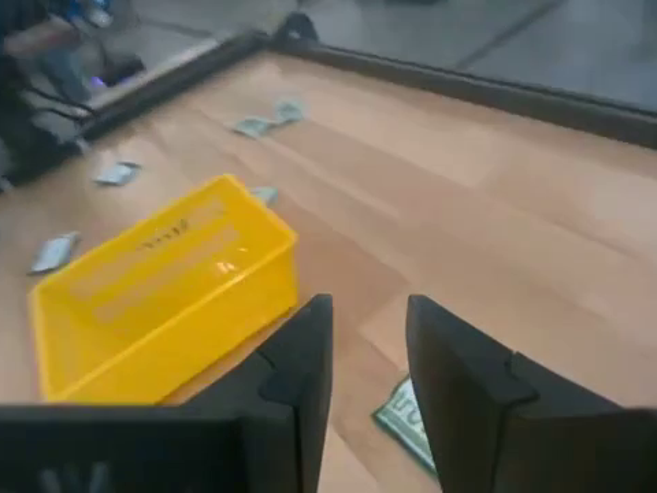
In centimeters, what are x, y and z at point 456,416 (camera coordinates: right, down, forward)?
(2.3, 3.1, 8.0)

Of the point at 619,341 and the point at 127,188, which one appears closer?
the point at 619,341

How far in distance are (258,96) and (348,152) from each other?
225 millimetres

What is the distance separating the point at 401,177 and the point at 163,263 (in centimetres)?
19.8

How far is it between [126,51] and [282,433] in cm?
343.1

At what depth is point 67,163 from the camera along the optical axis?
0.596 m

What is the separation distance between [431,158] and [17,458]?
366 millimetres

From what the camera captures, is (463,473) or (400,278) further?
(400,278)

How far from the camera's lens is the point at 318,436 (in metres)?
0.078

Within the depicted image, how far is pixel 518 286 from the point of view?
255 mm

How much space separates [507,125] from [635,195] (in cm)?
12.7

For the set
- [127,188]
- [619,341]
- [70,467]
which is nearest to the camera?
[70,467]

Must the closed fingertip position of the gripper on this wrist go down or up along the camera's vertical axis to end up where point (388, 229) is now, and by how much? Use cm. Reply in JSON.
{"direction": "up", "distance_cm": 3.1}

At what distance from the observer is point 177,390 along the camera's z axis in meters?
0.267

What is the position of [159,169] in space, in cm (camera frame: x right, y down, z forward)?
(-19.1, -8.8, 50.1)

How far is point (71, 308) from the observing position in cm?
30.2

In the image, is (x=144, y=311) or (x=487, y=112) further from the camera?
(x=487, y=112)

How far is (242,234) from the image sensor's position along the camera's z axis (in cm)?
34.5

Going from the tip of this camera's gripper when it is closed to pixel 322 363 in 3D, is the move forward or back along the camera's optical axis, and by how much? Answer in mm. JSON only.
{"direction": "back", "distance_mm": 36}

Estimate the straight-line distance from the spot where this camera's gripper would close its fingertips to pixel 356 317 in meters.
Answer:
0.165

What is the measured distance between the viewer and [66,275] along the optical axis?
11.63 inches

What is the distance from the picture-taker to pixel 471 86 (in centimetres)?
41.3

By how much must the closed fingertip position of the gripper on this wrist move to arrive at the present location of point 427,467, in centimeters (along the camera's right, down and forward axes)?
(3.3, 8.1, 8.9)

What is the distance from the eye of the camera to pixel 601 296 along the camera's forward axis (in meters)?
0.236

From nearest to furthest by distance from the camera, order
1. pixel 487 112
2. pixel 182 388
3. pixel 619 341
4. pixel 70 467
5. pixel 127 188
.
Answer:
pixel 70 467
pixel 619 341
pixel 182 388
pixel 487 112
pixel 127 188

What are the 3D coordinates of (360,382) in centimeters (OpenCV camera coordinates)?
(1.7, 7.4, 23.9)
